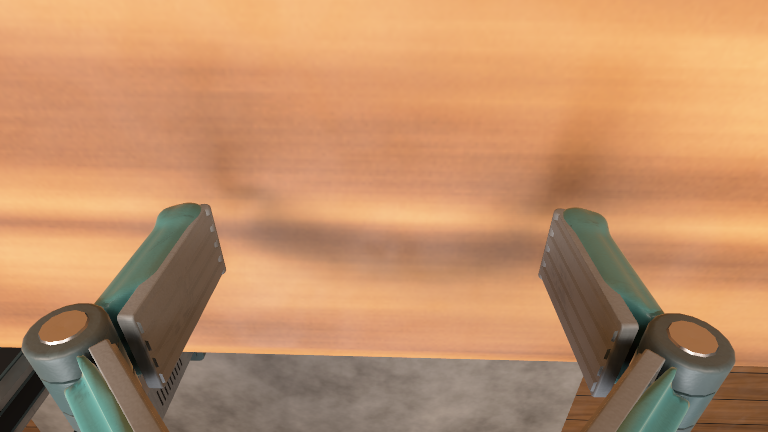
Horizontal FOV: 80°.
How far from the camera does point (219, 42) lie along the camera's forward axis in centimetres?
12.4

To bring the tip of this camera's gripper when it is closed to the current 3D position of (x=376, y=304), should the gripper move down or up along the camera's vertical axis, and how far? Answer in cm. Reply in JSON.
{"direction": "down", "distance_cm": 2.8}

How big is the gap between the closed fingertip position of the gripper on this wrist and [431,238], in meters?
0.029

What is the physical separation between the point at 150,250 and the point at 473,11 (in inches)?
3.96

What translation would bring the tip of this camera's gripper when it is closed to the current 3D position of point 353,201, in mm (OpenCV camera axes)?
(-9, -11, 15)

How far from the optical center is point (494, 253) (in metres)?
0.162

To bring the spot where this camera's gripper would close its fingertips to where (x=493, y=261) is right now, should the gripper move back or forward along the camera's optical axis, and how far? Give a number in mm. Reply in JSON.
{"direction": "forward", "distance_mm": 28}

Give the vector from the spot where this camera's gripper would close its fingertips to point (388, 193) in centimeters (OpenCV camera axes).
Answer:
(0.2, -1.4, 1.3)

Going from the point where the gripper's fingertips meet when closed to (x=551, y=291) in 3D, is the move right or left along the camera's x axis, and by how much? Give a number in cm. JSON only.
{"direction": "right", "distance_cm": 4.8}

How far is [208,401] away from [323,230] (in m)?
1.556

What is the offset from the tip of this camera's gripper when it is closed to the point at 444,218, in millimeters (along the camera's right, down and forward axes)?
(21, -6, 18)

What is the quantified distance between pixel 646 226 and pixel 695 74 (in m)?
0.051

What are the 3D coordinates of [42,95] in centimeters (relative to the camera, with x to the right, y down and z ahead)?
(-10.0, -3.5, 13.3)

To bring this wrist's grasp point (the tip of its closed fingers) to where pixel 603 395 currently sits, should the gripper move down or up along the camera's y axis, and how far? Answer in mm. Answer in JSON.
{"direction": "down", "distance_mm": 34}

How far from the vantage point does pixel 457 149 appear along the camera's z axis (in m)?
0.140

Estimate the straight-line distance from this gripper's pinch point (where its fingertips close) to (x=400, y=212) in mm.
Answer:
20

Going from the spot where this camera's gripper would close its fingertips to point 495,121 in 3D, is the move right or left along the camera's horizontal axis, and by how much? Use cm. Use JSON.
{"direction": "right", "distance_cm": 3.4}

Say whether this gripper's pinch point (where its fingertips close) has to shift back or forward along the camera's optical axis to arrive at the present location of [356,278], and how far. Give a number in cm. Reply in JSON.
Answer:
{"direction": "forward", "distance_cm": 3.4}

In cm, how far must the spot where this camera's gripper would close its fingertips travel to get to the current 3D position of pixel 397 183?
2.1

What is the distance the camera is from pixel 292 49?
0.125 meters
